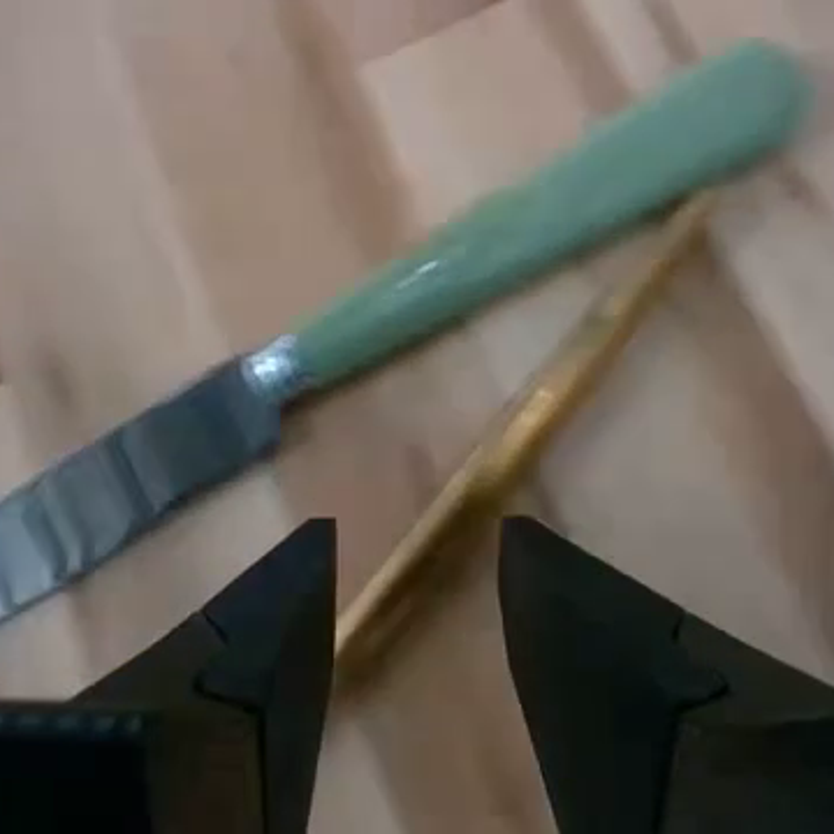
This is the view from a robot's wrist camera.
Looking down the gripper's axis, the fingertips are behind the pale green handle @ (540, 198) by 3.3 cm.
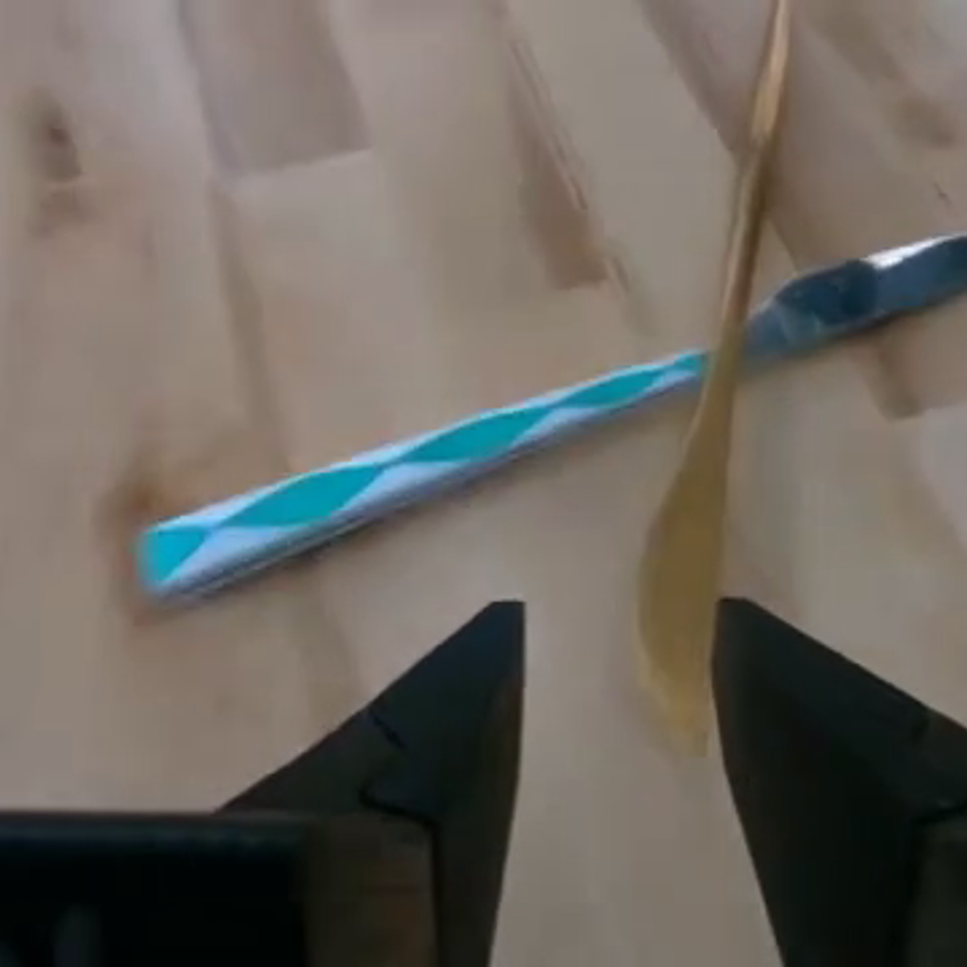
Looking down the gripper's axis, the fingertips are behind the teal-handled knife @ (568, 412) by 7.4 cm.
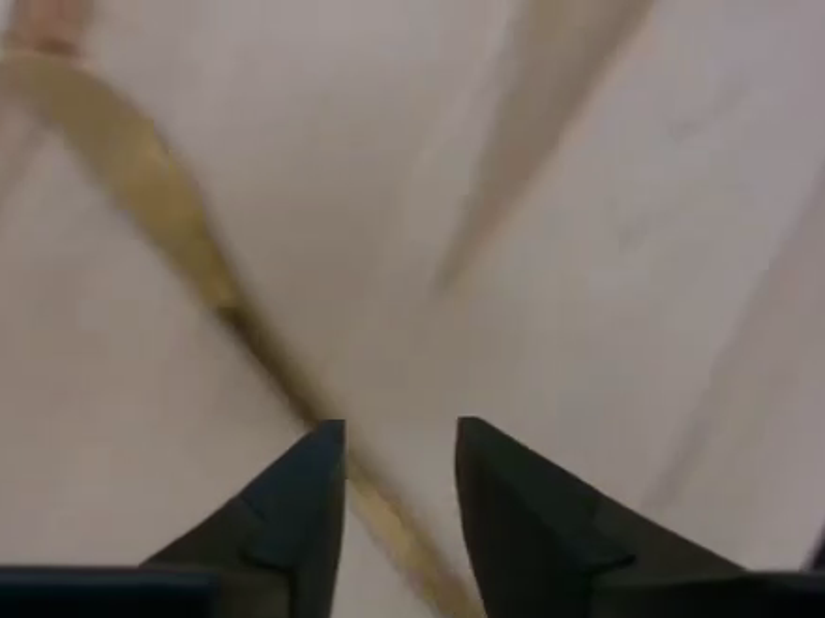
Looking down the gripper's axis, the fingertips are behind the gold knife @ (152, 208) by 3.1 cm.
